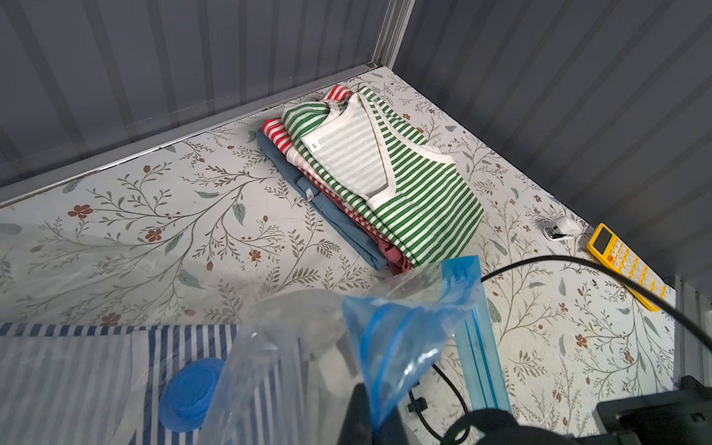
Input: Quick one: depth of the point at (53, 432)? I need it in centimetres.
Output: 24.3 centimeters
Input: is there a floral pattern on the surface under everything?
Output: Yes, the surface has a print of flowers, leaves and branches.
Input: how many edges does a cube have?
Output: A cube has 12 edges.
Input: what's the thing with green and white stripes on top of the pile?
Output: It's a folded piece of clothing, with a V-shaped neckline.
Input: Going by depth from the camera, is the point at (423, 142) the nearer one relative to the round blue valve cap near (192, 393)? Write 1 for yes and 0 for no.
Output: 0
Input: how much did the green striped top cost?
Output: Can't tell from the photo.
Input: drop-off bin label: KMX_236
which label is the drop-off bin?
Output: KMX_236
